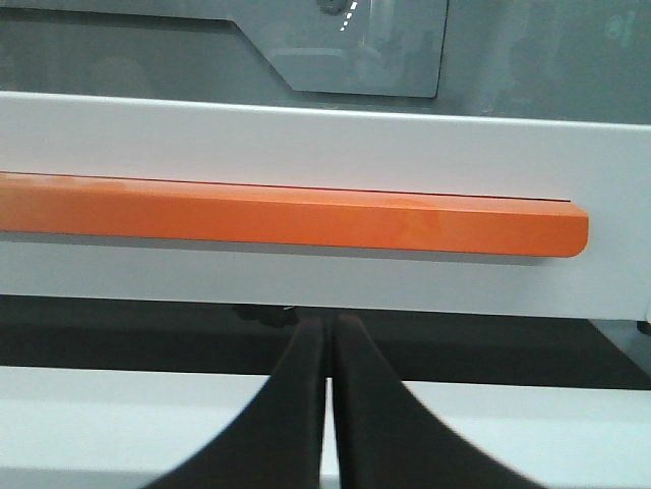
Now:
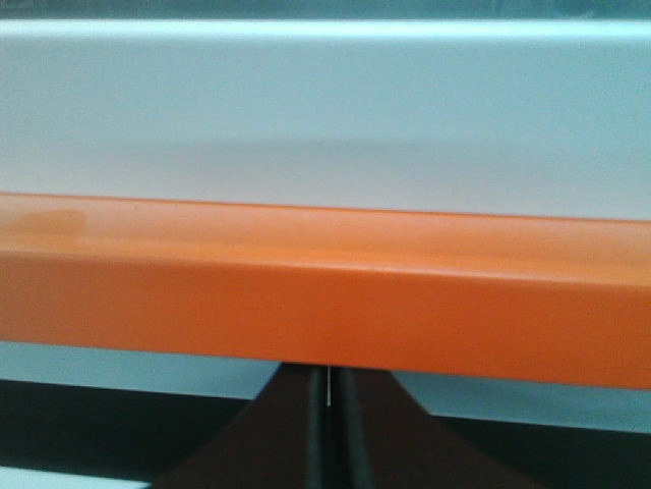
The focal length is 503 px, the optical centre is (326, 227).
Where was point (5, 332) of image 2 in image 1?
[89, 222]
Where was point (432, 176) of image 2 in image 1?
[282, 168]
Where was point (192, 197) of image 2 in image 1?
[174, 177]
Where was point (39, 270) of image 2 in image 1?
[112, 191]
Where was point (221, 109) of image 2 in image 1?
[192, 136]
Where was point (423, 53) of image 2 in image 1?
[275, 117]
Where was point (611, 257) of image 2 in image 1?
[344, 193]
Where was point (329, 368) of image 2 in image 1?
on the gripper
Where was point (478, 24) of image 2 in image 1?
[295, 108]
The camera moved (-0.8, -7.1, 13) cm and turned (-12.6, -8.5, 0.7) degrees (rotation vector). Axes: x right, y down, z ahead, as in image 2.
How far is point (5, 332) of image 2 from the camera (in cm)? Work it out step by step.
Match in image 1: (89, 222)
Lens distortion: small
With the camera's turn undone = (89, 222) rotated by (12.6, 8.5, -0.7) degrees = (170, 115)
Disparity in y = 115 − 332 = -217 px
Pixels from centre = 115 − 227 = -112 px
Depth = (focal length × move down − pixels from centre × move ahead) ÷ disparity = (503 × (-7.1) − (-112) × 13) ÷ (-217) = (-3571.3 − (-1456)) ÷ (-217) = -2115.3 ÷ (-217) = 9.7 cm
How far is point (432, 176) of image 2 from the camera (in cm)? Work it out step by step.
Match in image 1: (282, 168)
Lens distortion: small
With the camera's turn undone = (282, 168) rotated by (12.6, 8.5, -0.7) degrees = (355, 51)
Disparity in y = 51 − 176 = -125 px
Pixels from centre = 51 − 227 = -176 px
Depth = (focal length × move down − pixels from centre × move ahead) ÷ disparity = (503 × (-7.1) − (-176) × 13) ÷ (-125) = (-3571.3 − (-2288)) ÷ (-125) = -1283.3 ÷ (-125) = 10.3 cm
